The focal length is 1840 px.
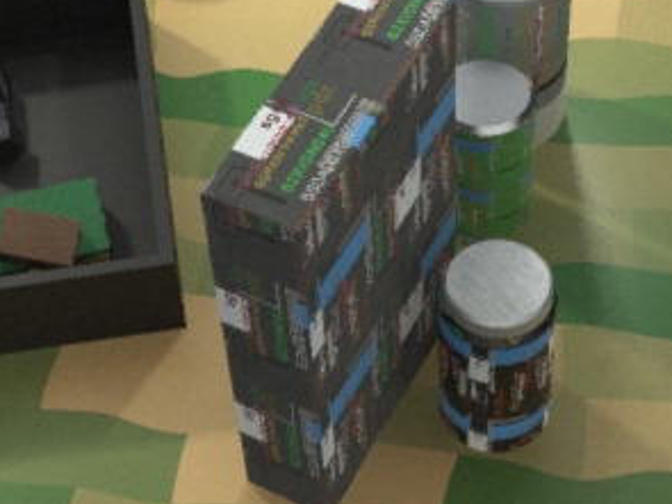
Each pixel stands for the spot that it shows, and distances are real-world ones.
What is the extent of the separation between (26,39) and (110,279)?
0.302 meters

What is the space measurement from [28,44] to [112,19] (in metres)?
0.070

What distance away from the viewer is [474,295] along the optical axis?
1.101 metres

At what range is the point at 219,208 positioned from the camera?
37.79 inches

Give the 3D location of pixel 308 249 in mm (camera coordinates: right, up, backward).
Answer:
(-14, 1, -961)

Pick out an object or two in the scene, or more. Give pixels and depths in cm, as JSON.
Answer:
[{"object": "jar", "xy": [495, 345], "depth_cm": 110.2}, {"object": "block", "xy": [37, 240], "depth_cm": 125.3}, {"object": "can", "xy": [493, 149], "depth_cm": 121.7}]

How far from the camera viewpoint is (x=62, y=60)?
4.667 feet

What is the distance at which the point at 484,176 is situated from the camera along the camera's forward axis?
1239mm

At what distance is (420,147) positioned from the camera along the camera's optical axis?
1.068 meters

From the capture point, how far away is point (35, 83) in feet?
4.624

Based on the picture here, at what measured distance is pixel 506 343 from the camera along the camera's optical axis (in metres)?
1.101

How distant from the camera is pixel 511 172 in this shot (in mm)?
1242

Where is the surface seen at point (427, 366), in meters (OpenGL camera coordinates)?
(0.059, -0.075, -1.243)
